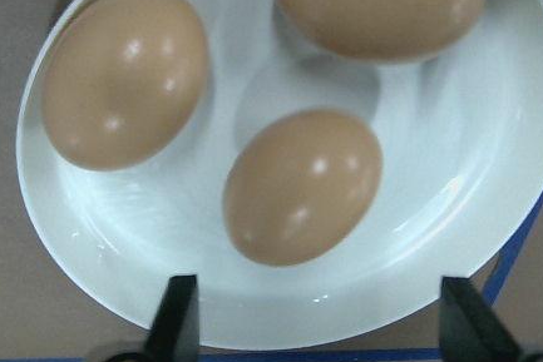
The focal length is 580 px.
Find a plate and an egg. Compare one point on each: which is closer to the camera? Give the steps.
Plate: pixel (467, 122), depth: about 21.7 cm
Egg: pixel (127, 67), depth: about 15.3 cm
Depths: 15.3 < 21.7
Closer: egg
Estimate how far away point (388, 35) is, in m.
0.16
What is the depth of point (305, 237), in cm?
18.7
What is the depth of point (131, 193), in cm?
21.4
